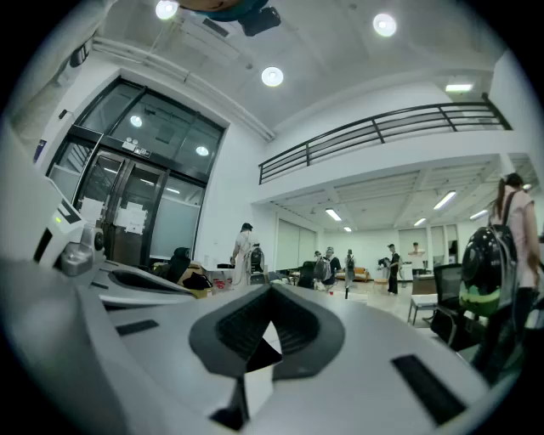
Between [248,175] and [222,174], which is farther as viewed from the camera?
[248,175]

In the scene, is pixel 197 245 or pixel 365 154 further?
pixel 197 245

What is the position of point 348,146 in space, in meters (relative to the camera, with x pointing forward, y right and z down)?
(2.078, 1.447, -1.419)

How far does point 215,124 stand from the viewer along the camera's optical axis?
3100 millimetres

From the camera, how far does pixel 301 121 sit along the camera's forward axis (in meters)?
3.15

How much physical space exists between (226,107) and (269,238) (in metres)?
4.09

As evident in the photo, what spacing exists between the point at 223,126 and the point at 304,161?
269.4 centimetres

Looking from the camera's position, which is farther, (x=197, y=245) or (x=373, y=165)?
(x=197, y=245)

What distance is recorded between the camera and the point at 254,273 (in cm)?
192.6

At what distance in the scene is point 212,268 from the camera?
212.0 centimetres

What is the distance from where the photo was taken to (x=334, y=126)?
2.40 metres

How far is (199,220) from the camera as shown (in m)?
2.69

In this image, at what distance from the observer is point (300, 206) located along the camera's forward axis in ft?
13.24

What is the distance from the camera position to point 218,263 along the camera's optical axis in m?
2.47

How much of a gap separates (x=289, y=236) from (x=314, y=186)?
2815mm

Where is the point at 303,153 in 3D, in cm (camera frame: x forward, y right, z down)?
(280.9, 73.4, -158.4)

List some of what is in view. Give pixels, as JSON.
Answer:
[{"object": "black backpack", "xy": [487, 272]}]

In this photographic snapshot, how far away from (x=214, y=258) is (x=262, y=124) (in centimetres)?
396.2
